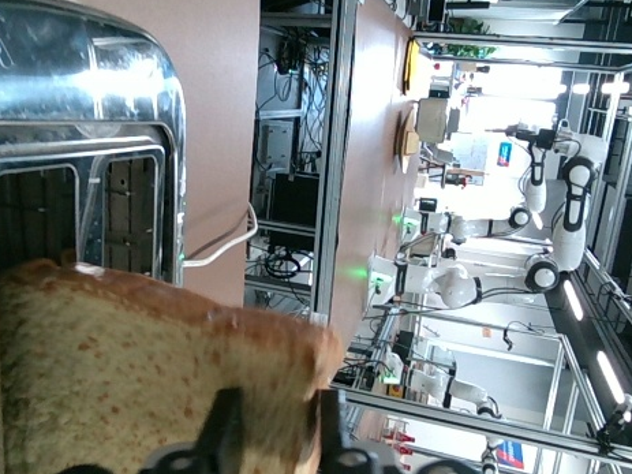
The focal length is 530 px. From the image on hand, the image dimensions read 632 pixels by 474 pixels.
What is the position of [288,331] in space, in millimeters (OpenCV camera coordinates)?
(-8, 27, 155)

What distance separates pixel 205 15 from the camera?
60.6 cm

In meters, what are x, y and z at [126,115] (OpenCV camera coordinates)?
(-0.075, -0.048, 0.207)

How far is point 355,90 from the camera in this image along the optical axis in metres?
1.36

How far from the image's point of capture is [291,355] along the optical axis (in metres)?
0.15

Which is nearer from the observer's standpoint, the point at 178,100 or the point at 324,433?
the point at 324,433

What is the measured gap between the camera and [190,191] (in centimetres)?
63.2

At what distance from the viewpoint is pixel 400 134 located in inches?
90.84

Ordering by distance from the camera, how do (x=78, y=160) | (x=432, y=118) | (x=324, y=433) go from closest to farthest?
(x=324, y=433) → (x=78, y=160) → (x=432, y=118)

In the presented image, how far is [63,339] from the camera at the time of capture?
6.85 inches

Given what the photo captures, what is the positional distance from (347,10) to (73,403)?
1.24 metres

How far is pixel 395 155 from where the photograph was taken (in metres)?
2.23

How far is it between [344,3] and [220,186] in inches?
29.53

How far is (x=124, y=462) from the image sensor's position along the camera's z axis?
0.560 feet

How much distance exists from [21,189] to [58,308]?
4.9 cm

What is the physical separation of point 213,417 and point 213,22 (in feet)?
1.91

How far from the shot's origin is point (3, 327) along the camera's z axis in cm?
17.8

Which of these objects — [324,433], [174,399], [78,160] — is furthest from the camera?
[78,160]

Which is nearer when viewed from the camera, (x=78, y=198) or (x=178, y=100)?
(x=78, y=198)

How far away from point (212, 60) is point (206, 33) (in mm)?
35

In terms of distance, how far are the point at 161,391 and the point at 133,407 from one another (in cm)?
1.3

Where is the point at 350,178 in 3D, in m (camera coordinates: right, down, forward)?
(0.094, -0.163, 1.460)

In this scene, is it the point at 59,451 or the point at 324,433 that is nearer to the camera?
the point at 324,433
